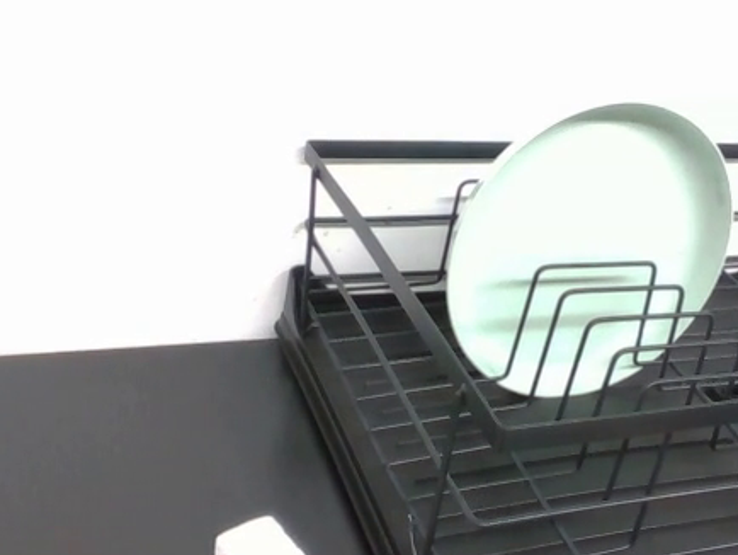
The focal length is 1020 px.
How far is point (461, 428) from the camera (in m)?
0.636
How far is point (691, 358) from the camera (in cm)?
75.3
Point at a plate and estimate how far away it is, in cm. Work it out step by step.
Pixel: (594, 228)
Opposite edges: (489, 377), (687, 119)
Span in pixels = sqrt((687 - 489)^2 + (377 - 119)^2) = 325 px
Real span: about 19.6 cm
Distance = focal length * real span / span in pixels = 1020 * 19.6 / 325 = 61.5 cm
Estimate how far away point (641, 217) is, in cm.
65.4
